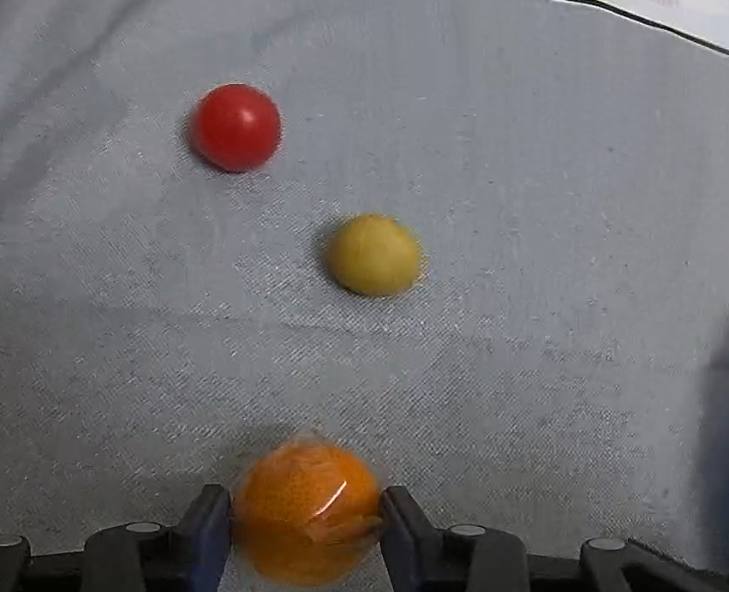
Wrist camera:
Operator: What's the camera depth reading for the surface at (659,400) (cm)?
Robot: 22.9 centimeters
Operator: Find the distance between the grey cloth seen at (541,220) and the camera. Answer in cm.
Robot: 25.3 centimeters
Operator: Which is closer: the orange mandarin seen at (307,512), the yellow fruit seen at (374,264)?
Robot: the orange mandarin
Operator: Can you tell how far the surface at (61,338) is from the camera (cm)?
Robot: 18.8 centimeters
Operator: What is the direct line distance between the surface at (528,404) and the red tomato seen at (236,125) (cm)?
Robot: 13.9 centimeters
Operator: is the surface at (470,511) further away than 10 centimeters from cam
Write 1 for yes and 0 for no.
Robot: 1
